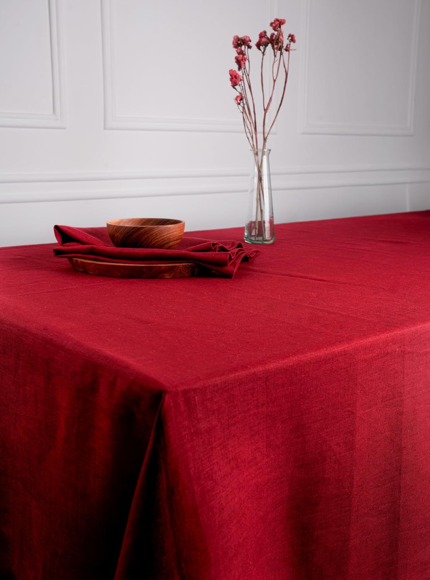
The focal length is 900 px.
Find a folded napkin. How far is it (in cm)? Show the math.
Pixel: (184, 251)
Opposite edges: (57, 239), (255, 255)
Size in pixels = √((255 - 57)² + (255 - 239)²) = 199 px
Real size ≈ 31.5 cm
Depth = focal length × real size / size in pixels = 900 × 31.5 / 199 = 142.5 cm
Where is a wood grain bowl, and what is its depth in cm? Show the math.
Pixel: (146, 232)
Opposite edges: (107, 232), (183, 232)
Size in pixels = 183 - 107 = 76 px
Real size ≈ 12.2 cm
Depth = focal length × real size / size in pixels = 900 × 12.2 / 76 = 144.5 cm
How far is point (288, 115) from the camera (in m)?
2.35
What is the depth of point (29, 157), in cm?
185.9
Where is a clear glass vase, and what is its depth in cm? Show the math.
Pixel: (259, 201)
Opposite edges: (259, 243), (260, 149)
Size in pixels = √((260 - 259)² + (243 - 149)²) = 94 px
Real size ≈ 17.8 cm
Depth = focal length × real size / size in pixels = 900 × 17.8 / 94 = 170.4 cm
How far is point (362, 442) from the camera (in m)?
1.09
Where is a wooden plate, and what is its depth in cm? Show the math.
Pixel: (133, 269)
Opposite edges: (72, 265), (196, 272)
Size in pixels = √((196 - 72)² + (272 - 265)²) = 124 px
Real size ≈ 19.2 cm
Depth = focal length × real size / size in pixels = 900 × 19.2 / 124 = 139.4 cm
